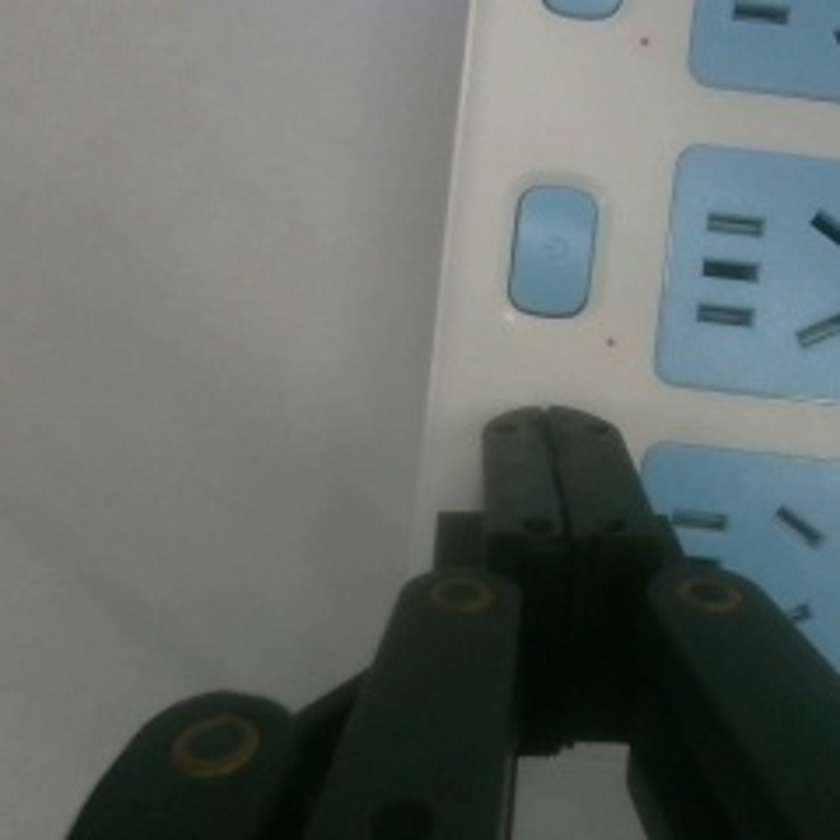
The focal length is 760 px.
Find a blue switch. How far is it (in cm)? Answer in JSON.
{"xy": [554, 250], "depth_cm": 10.8}
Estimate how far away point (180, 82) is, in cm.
13.5
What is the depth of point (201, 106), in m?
0.135
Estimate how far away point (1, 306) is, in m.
0.137
